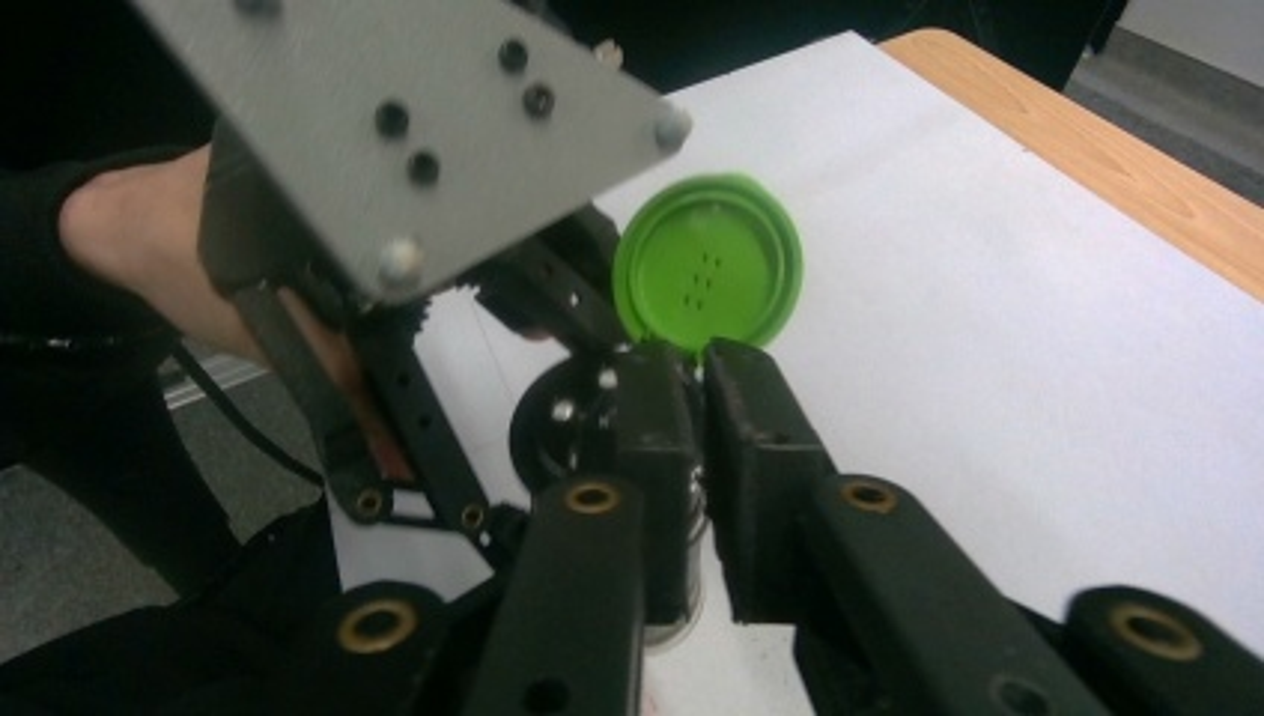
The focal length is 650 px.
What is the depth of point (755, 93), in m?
0.51
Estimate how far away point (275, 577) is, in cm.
42.0
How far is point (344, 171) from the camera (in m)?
0.10
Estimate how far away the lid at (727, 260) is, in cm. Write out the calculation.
Physical size: about 4.1 cm
Endpoints: (614, 271), (798, 254)
Size in pixels = sqrt((798 - 614)^2 + (271 - 254)^2) = 185 px
Depth = focal length * physical size / size in pixels = 650 * 4.1 / 185 = 14.4 cm
